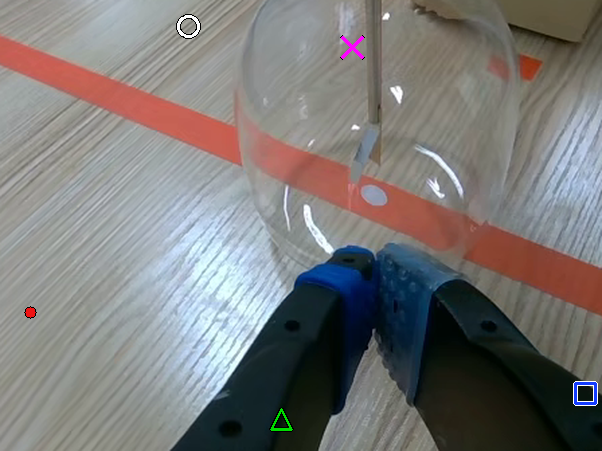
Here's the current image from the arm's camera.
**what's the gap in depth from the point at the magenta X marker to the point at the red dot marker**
Approx. 2.6 inches.

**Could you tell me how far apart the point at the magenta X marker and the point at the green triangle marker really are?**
Approx. 3.8 inches.

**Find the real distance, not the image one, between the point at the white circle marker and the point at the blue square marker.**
Approx. 11.7 inches.

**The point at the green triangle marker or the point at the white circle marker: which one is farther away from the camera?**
The point at the white circle marker.

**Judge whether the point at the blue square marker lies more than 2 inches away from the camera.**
Yes.

